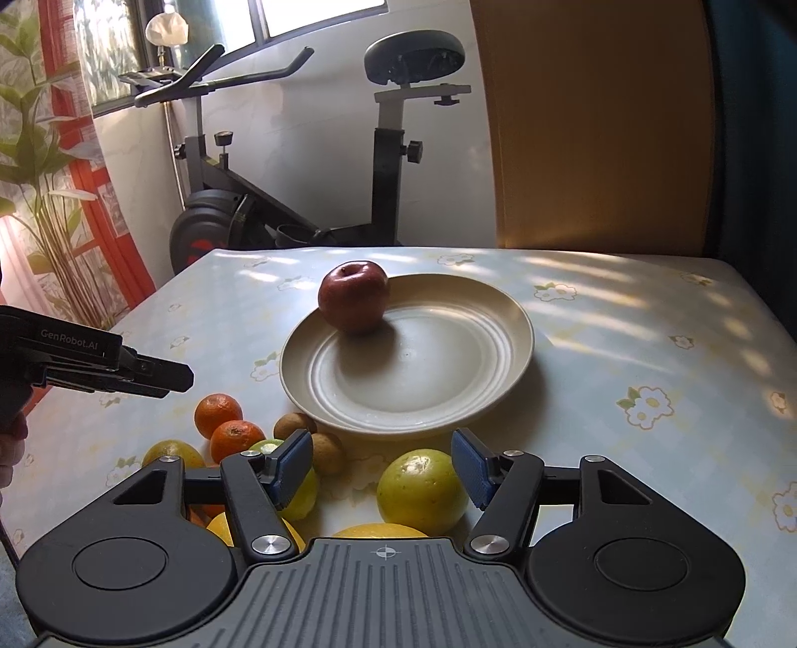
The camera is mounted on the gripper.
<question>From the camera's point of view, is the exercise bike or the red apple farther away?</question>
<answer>the exercise bike</answer>
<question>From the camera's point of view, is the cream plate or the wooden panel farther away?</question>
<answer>the wooden panel</answer>
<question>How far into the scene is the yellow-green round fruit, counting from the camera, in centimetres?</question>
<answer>16.7 cm</answer>
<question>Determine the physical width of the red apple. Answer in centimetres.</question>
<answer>6.0 cm</answer>
